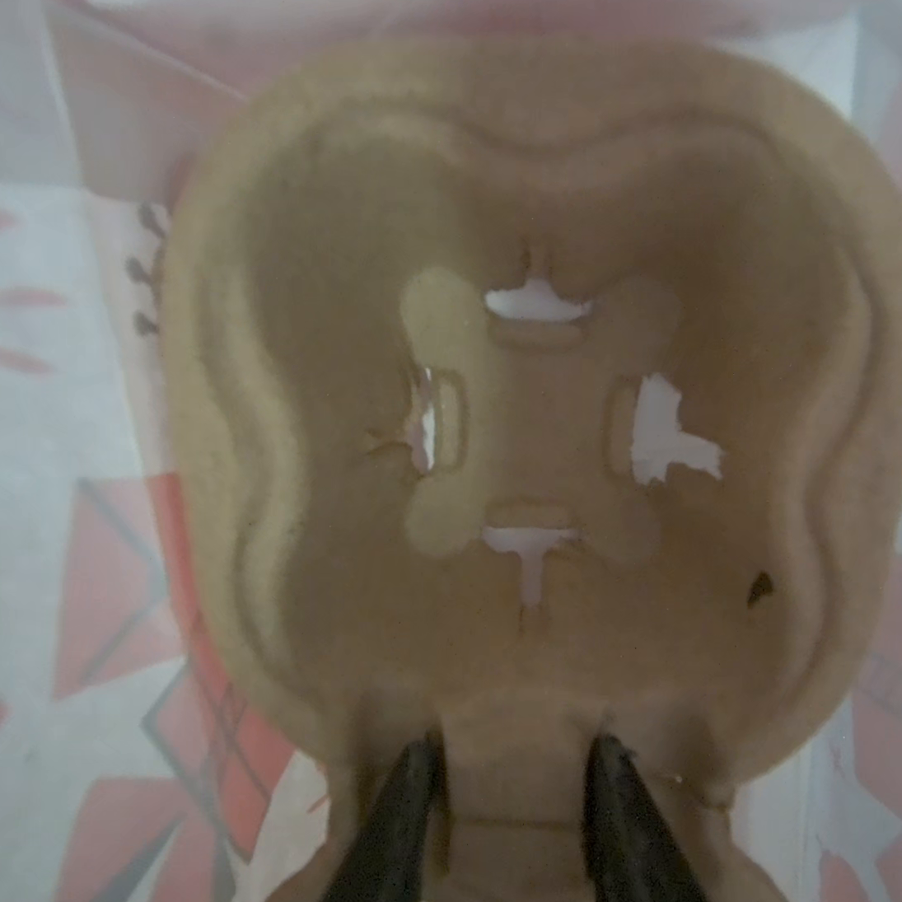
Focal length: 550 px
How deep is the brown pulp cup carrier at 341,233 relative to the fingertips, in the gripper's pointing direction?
1.2 in

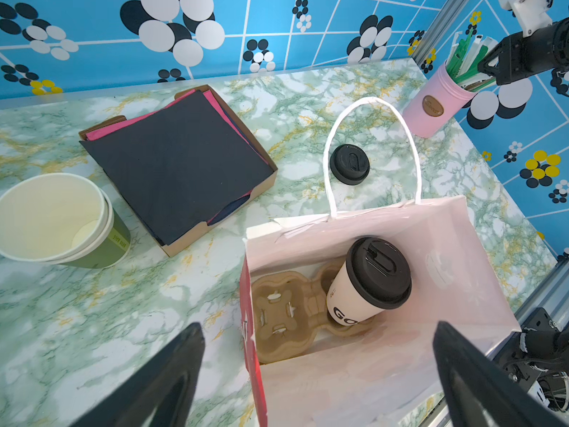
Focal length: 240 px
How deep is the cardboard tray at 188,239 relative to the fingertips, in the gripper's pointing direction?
8.5 in

